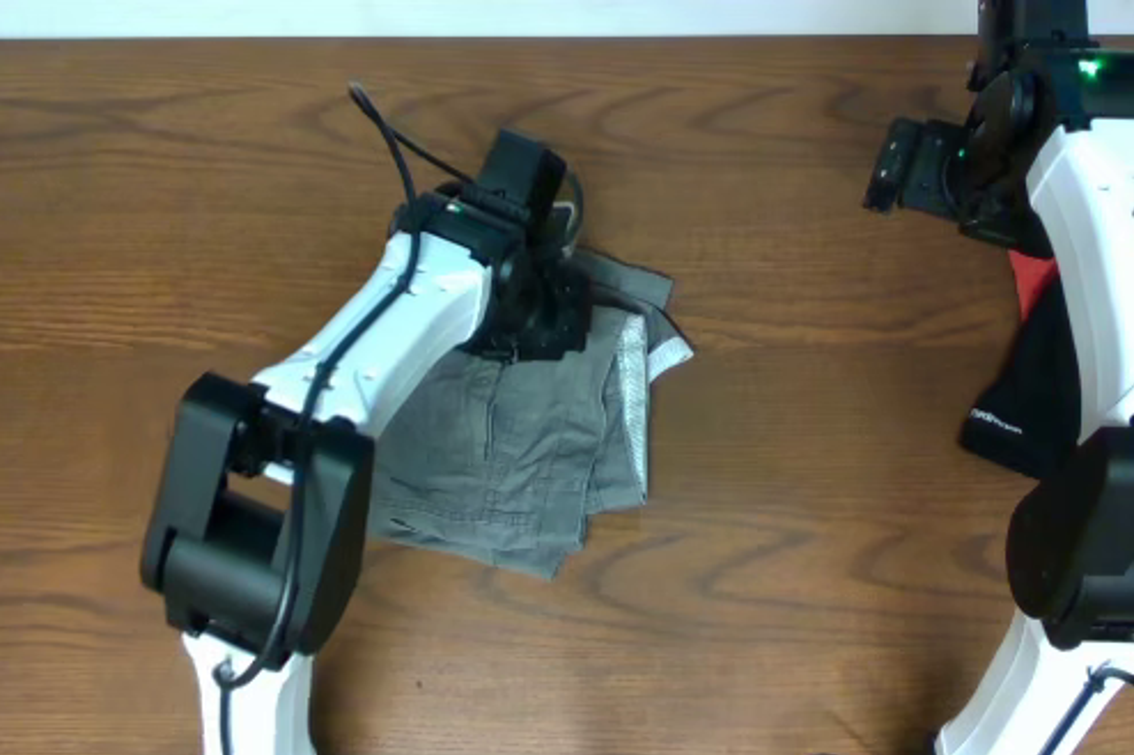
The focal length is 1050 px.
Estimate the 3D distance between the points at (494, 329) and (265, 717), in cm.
32.6
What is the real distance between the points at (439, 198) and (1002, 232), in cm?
39.3
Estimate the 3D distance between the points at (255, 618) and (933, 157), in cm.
55.3
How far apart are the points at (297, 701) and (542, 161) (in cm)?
38.7
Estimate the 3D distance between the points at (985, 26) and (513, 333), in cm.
37.4
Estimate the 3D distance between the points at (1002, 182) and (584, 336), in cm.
30.7
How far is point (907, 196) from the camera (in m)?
0.741
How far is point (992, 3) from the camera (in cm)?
64.9
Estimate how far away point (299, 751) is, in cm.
67.4
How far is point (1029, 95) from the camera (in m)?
0.566
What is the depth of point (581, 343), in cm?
79.8
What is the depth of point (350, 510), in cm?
49.8
